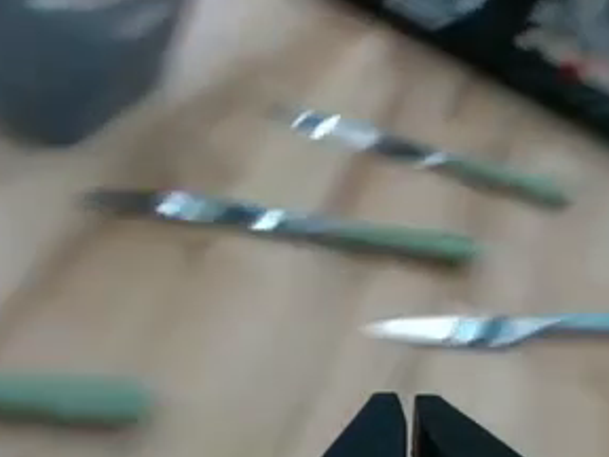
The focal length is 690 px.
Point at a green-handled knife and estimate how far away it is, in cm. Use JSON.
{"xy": [320, 125], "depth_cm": 44.4}
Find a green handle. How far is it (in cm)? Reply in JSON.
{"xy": [79, 400], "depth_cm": 25.5}
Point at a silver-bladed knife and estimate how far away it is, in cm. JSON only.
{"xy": [493, 331], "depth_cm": 37.3}
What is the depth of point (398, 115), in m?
0.49
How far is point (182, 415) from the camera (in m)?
0.28
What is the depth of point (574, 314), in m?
0.41
